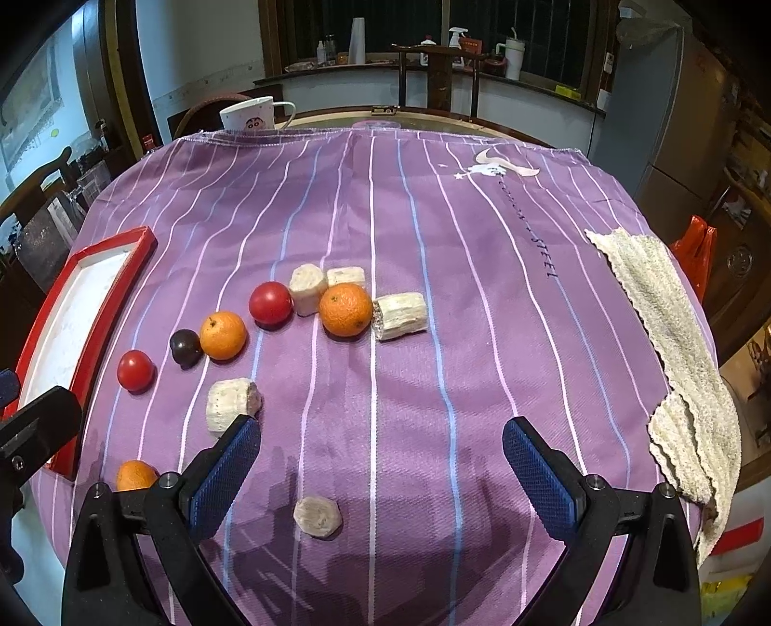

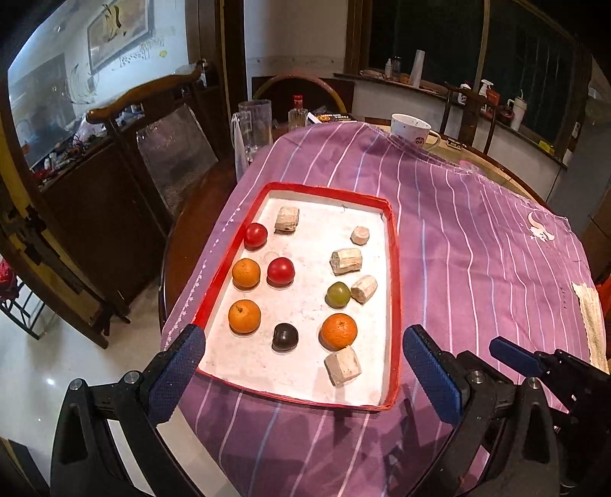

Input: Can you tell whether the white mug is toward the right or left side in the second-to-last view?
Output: Left
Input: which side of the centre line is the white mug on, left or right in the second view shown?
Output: Right
